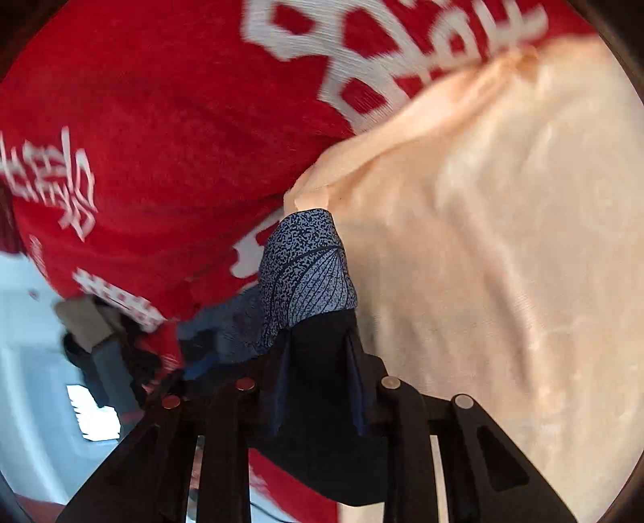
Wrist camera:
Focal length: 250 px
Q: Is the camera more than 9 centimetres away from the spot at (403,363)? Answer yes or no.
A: Yes
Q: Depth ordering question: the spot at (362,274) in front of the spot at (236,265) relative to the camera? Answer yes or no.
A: Yes
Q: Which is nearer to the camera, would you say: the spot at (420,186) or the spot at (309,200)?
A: The spot at (420,186) is the nearer one.
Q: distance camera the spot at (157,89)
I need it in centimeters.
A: It's roughly 11.5 centimetres from the lens.
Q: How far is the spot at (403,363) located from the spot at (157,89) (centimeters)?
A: 26.5 centimetres or so.
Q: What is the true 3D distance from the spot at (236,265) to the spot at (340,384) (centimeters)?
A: Estimated: 26.8 centimetres.
